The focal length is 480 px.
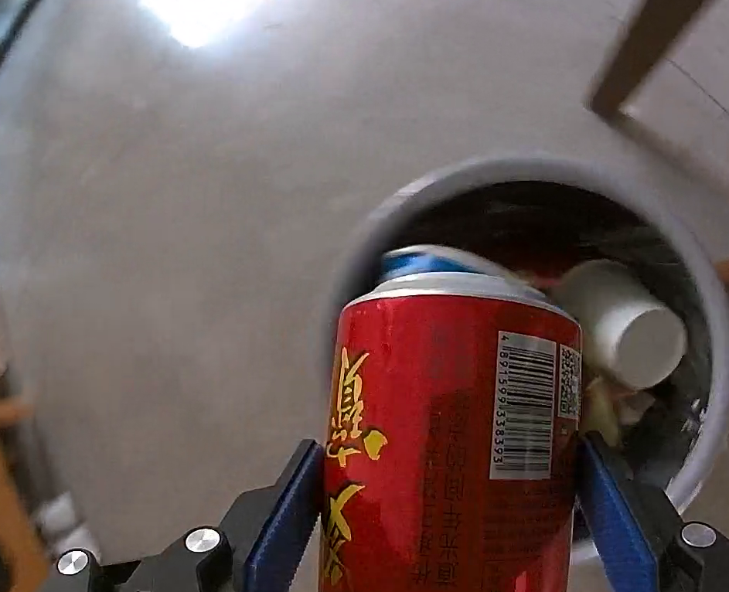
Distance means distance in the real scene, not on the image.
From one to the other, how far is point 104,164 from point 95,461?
495 millimetres

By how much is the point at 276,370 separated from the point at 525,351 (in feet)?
1.477

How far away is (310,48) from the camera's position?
577 mm

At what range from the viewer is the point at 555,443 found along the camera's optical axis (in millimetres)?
101

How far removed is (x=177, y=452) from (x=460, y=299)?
591 millimetres

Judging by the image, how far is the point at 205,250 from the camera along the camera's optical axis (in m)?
0.600

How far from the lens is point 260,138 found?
58.9cm

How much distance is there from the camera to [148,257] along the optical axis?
64.0 cm

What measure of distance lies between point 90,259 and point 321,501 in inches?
29.31

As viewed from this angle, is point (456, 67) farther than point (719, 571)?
Yes

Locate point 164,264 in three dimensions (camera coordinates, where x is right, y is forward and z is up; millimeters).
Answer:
(-284, 627, 47)

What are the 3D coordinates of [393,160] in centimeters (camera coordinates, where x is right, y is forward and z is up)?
(2.9, 51.2, 15.1)

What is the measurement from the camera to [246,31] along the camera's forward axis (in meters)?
0.632

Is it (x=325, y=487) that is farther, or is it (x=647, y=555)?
(x=325, y=487)

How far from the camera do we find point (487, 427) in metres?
0.096

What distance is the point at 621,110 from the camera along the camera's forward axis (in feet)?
1.355

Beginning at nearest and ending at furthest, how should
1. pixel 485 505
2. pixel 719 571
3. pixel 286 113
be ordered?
pixel 719 571 < pixel 485 505 < pixel 286 113

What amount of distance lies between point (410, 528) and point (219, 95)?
68.0cm

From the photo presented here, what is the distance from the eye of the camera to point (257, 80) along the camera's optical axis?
1.989ft

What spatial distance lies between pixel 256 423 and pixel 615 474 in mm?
485

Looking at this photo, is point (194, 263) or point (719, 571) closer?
point (719, 571)

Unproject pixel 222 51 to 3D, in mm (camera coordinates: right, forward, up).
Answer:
(-235, 647, 378)

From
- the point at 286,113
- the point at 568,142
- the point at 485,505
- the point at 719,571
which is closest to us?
the point at 719,571
